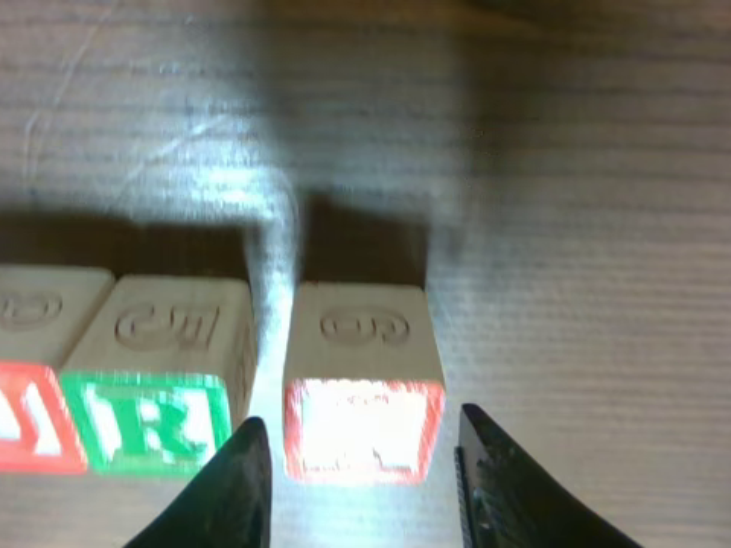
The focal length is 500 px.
To look directly at the wooden cube located at column 157, row 375, should a person facing the camera head-on turn left or right?
Right
Reading the image from right to left, which do you come to first, the wooden cube located at column 157, row 375 or the block located at column 363, row 370?
The block
